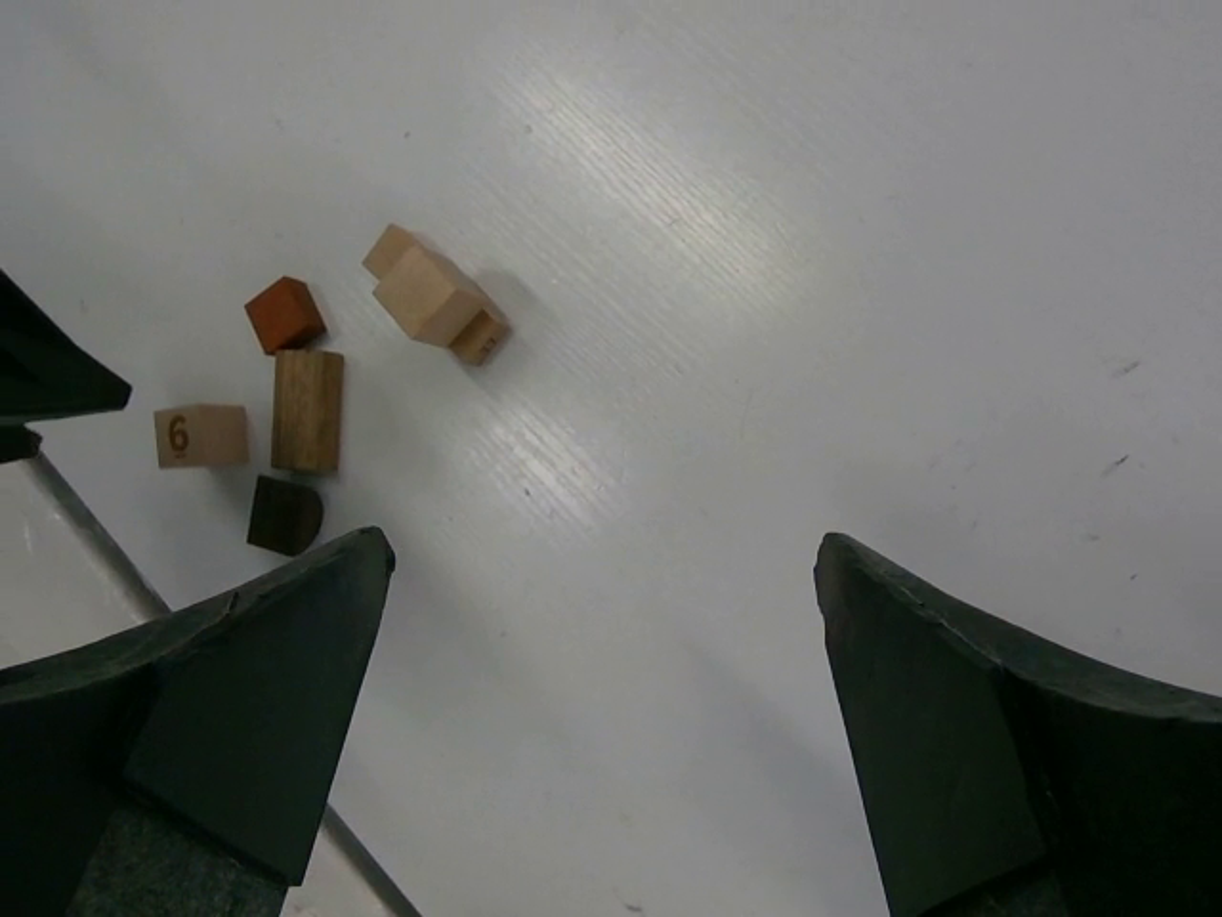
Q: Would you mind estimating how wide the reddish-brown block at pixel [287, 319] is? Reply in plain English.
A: It's about 1.3 inches across.
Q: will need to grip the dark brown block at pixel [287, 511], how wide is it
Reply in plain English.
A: About 1.3 inches, judging by the image.
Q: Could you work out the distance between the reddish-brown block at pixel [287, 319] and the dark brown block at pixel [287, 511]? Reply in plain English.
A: It's about 3.7 inches.
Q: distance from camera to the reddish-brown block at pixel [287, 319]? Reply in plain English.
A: Depth: 14.5 inches.
